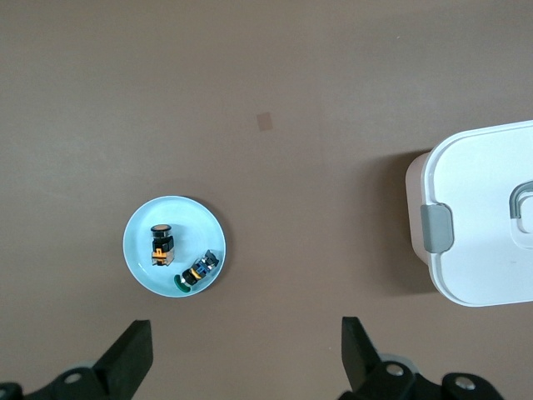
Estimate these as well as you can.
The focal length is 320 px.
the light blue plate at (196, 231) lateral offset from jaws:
121 mm left
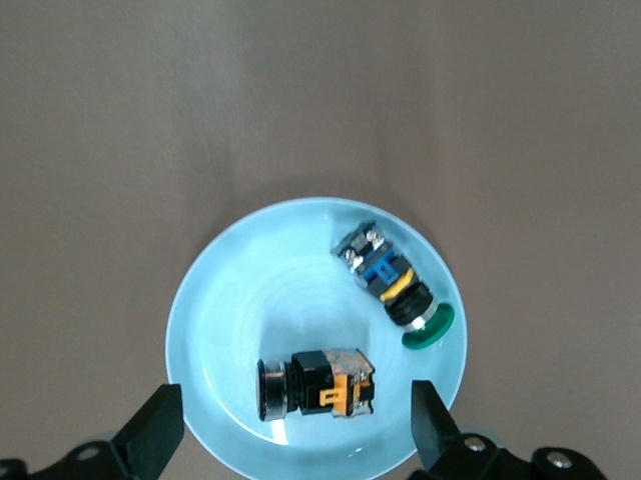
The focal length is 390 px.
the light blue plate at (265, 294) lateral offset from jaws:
26 mm left
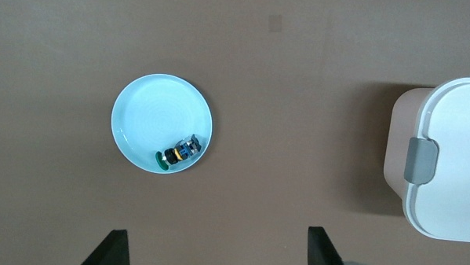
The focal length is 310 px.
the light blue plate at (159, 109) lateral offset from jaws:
139 mm left
